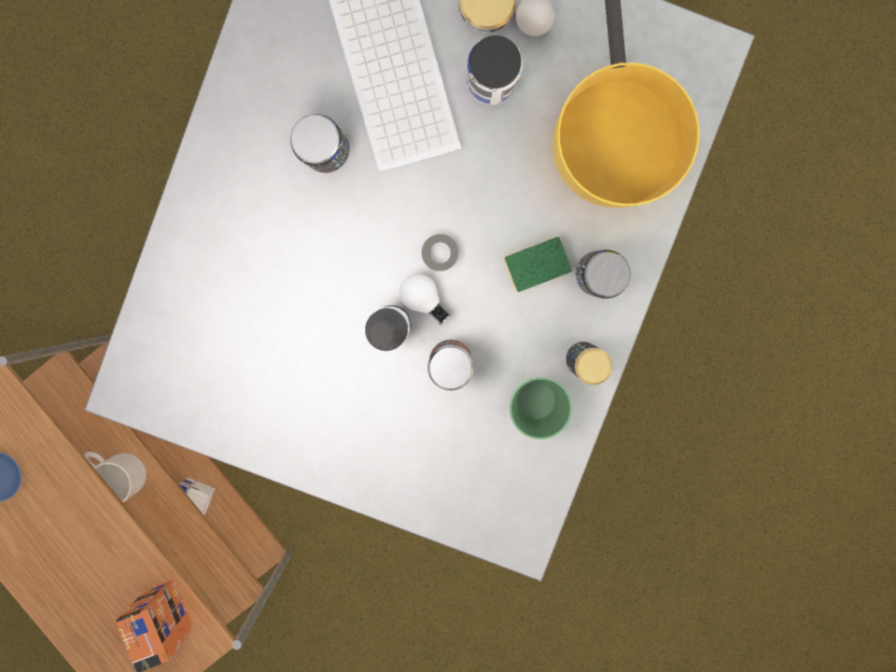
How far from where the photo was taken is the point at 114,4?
2.53 m

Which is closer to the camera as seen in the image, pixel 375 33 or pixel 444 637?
pixel 375 33

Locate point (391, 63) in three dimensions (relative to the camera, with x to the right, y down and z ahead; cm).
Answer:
(-8.4, -40.8, 163.8)

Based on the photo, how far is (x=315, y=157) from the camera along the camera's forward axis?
152.6cm

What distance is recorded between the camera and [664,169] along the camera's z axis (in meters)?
1.66

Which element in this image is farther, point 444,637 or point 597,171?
point 444,637

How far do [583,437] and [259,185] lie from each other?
2.060 ft

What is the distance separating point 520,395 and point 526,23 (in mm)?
552

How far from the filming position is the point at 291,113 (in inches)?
65.24

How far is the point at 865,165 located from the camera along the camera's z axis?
2546 millimetres

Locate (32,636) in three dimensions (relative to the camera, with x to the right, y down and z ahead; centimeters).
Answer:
(-99.6, 71.9, 262.7)

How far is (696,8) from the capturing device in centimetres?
252.4

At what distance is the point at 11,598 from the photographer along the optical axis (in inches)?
103.19

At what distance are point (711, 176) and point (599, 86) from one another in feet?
3.21

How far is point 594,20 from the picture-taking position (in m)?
1.65

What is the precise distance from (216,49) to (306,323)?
433mm

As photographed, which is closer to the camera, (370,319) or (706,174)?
(370,319)
